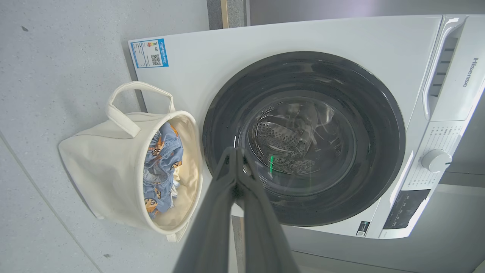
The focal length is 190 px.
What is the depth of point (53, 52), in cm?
34.0
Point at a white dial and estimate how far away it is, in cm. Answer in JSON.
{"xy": [436, 160], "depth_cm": 41.9}
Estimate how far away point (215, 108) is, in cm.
44.6
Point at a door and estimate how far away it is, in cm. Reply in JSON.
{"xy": [303, 137], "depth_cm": 50.9}
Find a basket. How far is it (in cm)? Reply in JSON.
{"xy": [98, 170], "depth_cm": 32.9}
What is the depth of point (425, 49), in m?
0.34
